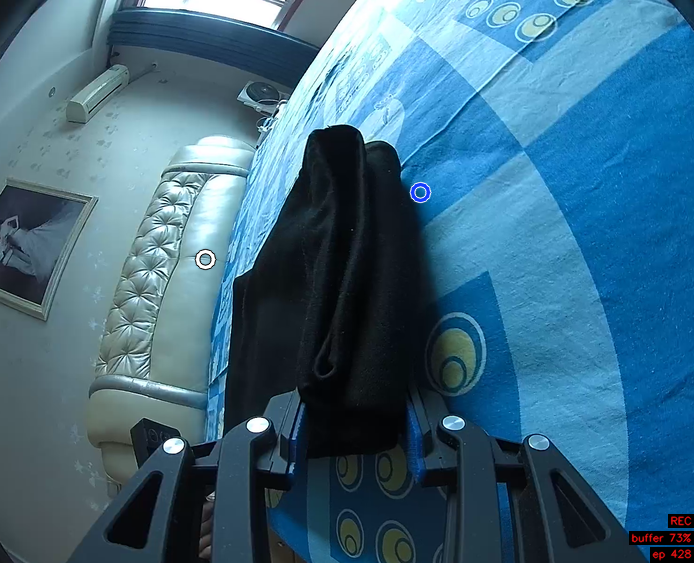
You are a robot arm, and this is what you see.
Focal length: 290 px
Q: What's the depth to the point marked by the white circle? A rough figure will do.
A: approximately 1.19 metres
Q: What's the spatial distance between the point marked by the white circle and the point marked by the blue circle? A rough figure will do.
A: approximately 1.23 metres
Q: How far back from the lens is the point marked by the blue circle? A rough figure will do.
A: approximately 0.16 metres
